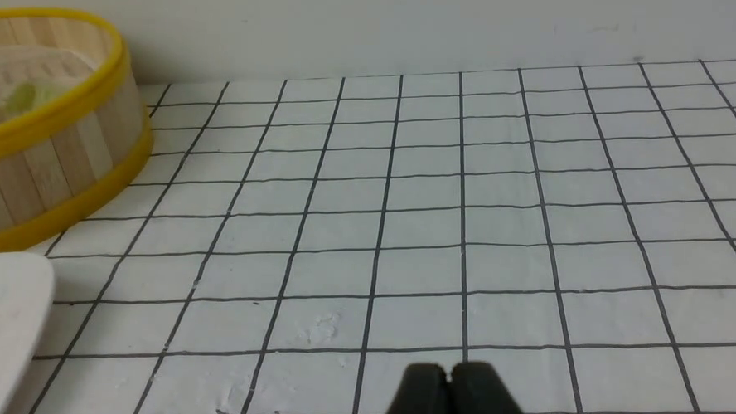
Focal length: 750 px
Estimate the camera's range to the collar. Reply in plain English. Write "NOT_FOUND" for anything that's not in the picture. NOT_FOUND
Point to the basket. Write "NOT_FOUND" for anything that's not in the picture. (41, 153)
